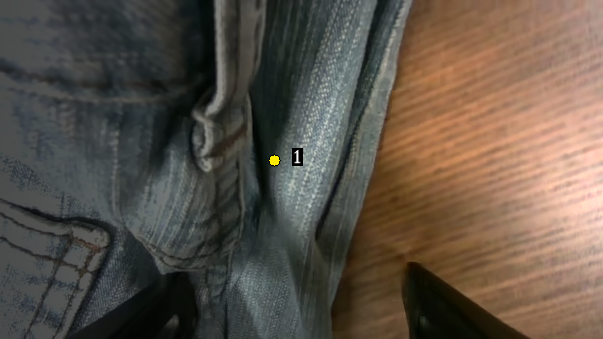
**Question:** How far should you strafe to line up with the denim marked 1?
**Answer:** 6 mm to the left.

